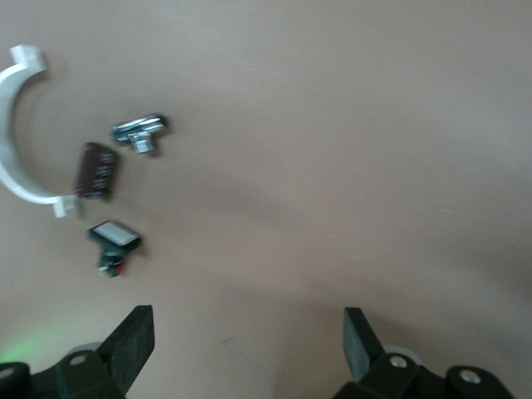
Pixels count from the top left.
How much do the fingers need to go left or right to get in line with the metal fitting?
Estimate: 12.7 centimetres to the left.
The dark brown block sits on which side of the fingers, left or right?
That's left.
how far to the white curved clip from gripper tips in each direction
Approximately 32.4 centimetres to the left, 12.4 centimetres up and 25.2 centimetres forward.
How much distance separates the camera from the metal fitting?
It's about 34.3 centimetres away.
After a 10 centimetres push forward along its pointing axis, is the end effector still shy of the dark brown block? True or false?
true
